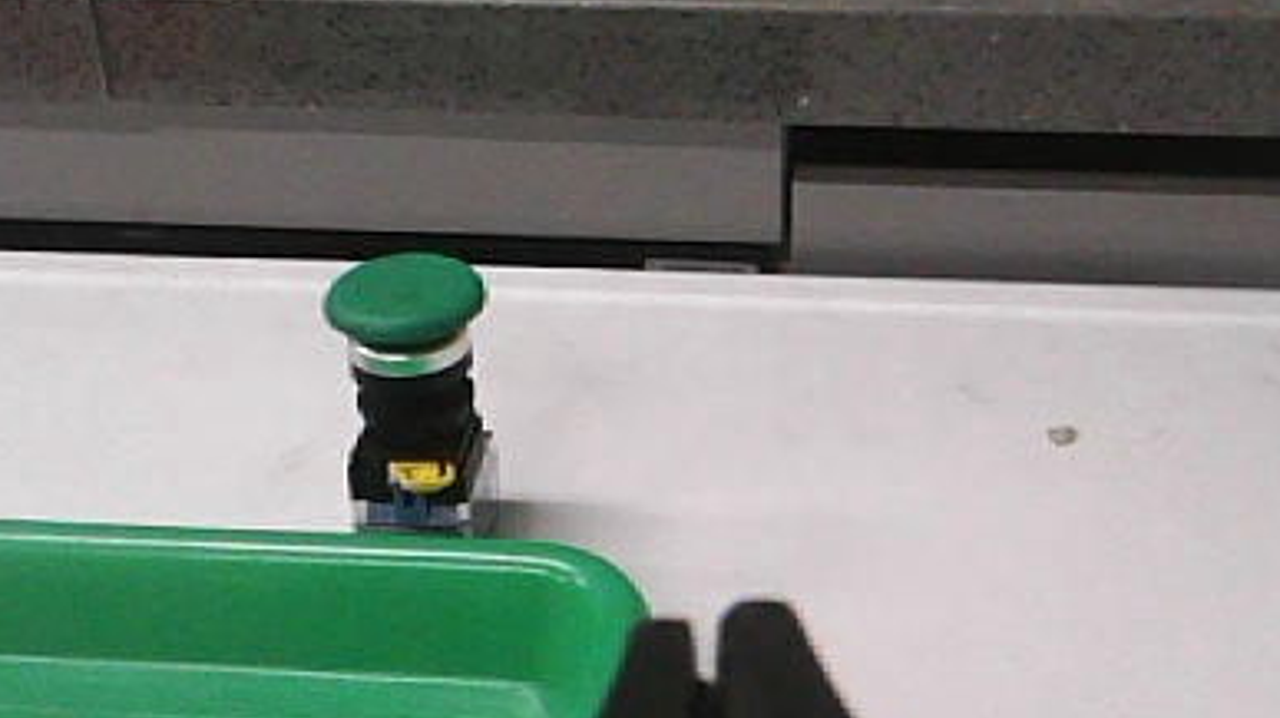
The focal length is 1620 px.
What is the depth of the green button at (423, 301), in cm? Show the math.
Real size: about 3.7 cm
Edges: (325, 301), (484, 301)
Size in the image = 484 - 325 = 159 px
Depth = focal length * real size / size in the image = 1620 * 3.7 / 159 = 37.7 cm
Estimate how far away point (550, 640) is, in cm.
37.2
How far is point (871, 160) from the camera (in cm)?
54.8
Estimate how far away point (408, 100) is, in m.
0.530
